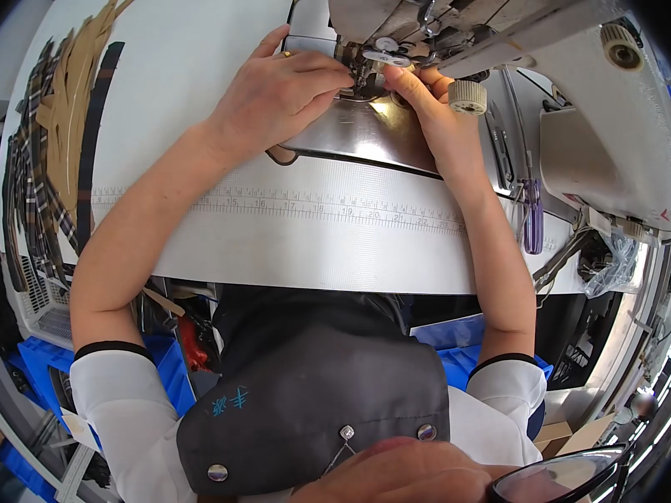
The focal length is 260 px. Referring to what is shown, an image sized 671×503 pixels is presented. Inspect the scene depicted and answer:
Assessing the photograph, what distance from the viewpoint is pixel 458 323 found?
0.626m

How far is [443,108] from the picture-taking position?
155 millimetres

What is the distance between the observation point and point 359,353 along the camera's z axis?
0.194 m

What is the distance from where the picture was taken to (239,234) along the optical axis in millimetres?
216

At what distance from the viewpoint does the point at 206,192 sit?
0.661 ft

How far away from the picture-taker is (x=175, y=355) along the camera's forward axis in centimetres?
47.2

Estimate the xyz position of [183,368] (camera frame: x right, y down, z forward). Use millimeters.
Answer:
(-369, 287, 504)

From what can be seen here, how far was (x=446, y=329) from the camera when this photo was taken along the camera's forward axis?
2.072 feet

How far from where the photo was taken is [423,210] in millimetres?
241

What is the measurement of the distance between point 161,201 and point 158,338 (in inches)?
18.31

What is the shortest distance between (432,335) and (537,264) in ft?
1.315

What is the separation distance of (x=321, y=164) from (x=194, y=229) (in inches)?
5.04

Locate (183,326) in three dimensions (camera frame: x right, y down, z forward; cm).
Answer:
(-53.1, 26.3, 76.4)

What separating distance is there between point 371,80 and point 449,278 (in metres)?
0.218

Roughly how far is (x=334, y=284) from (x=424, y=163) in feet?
0.480

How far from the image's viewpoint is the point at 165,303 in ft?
1.530

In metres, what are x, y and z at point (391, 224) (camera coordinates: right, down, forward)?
(0.053, -0.025, 0.239)
